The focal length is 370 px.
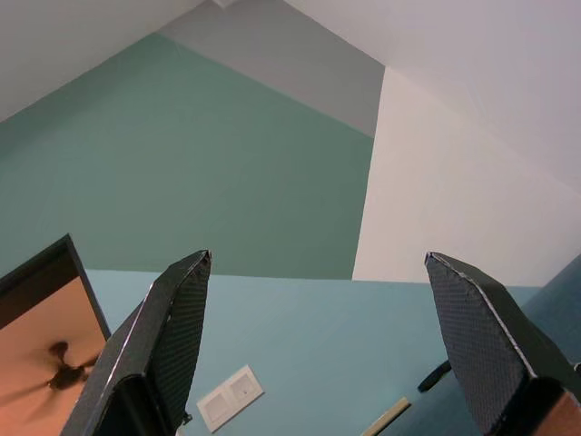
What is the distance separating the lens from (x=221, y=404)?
914mm

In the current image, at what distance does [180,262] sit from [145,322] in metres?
0.027

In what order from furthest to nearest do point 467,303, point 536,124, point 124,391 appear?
point 536,124
point 467,303
point 124,391

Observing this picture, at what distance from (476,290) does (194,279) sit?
68 mm

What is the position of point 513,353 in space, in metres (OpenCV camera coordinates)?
(0.042, 0.027, 0.068)

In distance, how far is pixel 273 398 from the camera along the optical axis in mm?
905

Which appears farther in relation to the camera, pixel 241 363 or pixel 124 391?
pixel 241 363

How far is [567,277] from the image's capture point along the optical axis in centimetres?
80.3

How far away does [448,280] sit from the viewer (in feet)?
0.318

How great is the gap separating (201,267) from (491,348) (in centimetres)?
7.2

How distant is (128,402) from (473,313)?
74 millimetres

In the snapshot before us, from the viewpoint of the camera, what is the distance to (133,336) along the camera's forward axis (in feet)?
0.232

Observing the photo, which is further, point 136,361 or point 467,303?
point 467,303

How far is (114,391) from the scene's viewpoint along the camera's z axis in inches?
2.43

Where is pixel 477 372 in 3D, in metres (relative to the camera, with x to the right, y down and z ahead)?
(0.041, 0.036, 0.080)

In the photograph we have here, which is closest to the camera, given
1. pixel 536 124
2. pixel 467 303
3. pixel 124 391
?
pixel 124 391

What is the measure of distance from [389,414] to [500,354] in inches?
35.79

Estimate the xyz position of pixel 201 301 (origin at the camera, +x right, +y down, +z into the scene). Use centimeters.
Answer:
(-2.4, 2.5, 9.8)

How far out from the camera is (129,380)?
6.4 centimetres

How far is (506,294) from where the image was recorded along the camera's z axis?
8.2 cm

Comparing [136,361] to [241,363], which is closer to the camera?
[136,361]

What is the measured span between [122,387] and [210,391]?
99.2 centimetres

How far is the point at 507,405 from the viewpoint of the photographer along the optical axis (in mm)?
69
